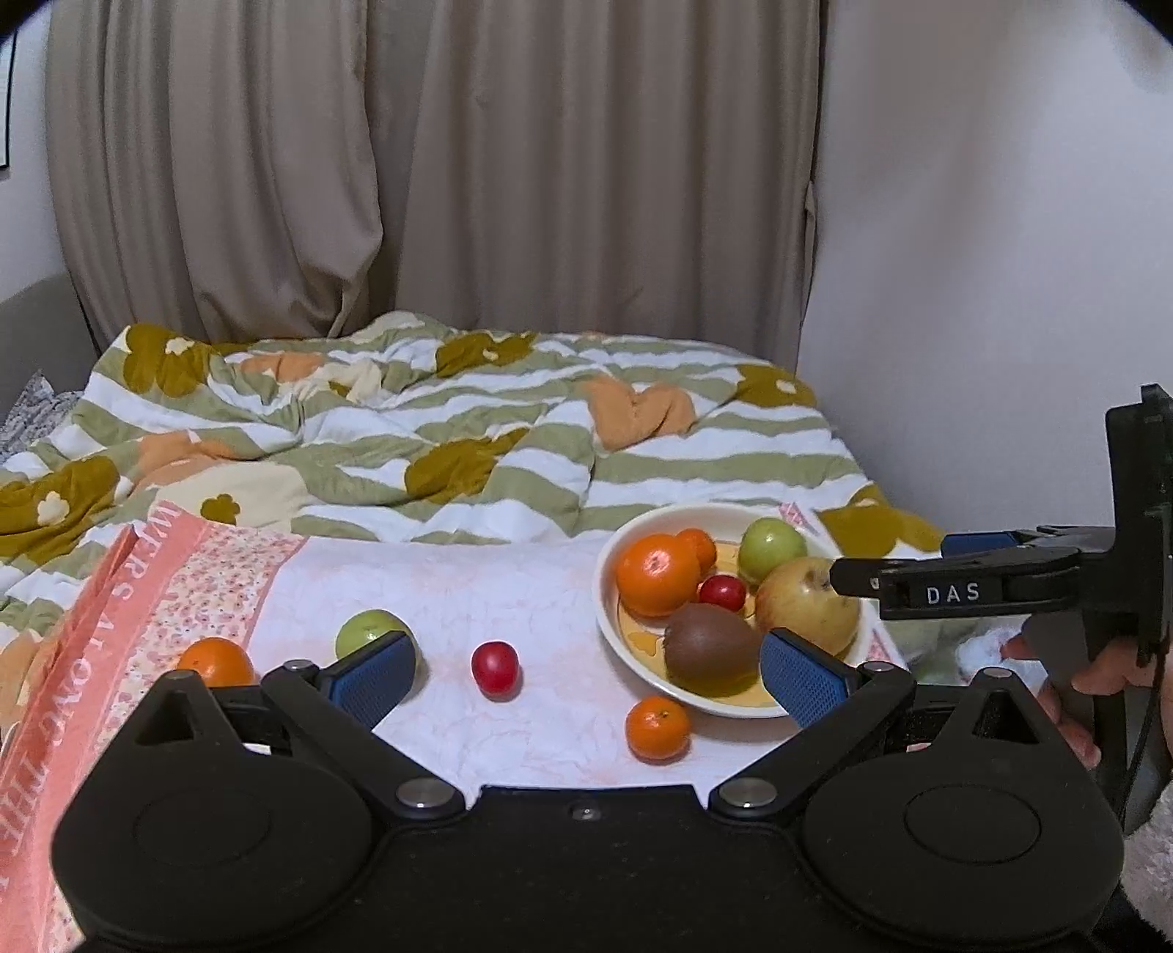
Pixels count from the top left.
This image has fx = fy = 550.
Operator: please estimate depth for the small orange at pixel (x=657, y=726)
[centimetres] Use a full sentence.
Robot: The small orange at pixel (x=657, y=726) has a depth from the camera of 28.8 cm.
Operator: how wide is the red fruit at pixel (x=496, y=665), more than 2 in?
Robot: nope
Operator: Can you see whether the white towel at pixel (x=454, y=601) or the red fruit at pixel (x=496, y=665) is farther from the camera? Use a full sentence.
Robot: Ranking the white towel at pixel (x=454, y=601) and the red fruit at pixel (x=496, y=665) by depth, the farther comes out as the white towel.
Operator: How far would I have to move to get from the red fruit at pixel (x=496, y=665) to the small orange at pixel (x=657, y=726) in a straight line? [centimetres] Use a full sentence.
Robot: The distance of the red fruit at pixel (x=496, y=665) from the small orange at pixel (x=657, y=726) is about 10.4 cm.
